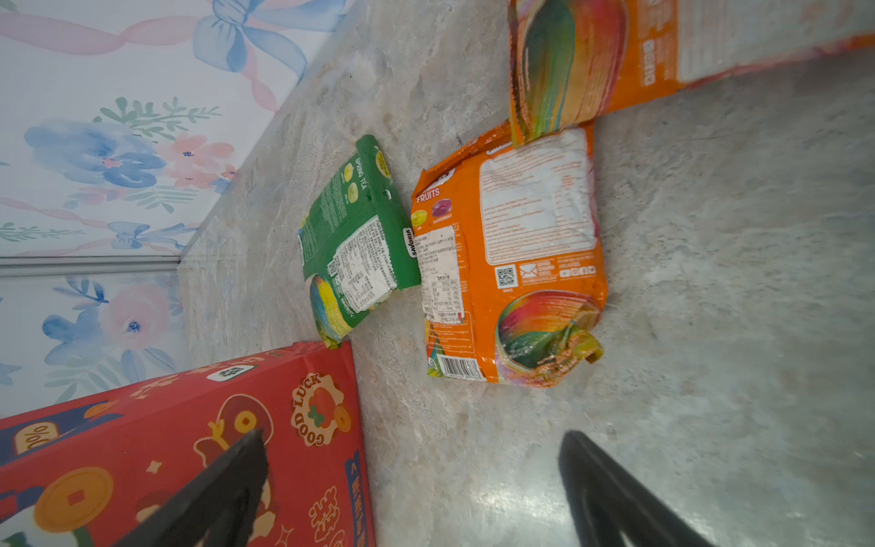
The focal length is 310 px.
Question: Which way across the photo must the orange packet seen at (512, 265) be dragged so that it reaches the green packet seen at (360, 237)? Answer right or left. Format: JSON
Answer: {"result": "left"}

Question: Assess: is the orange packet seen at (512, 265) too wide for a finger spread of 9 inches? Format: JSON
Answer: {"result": false}

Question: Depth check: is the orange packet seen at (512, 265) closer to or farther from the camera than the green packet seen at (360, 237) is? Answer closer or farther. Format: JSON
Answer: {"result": "closer"}

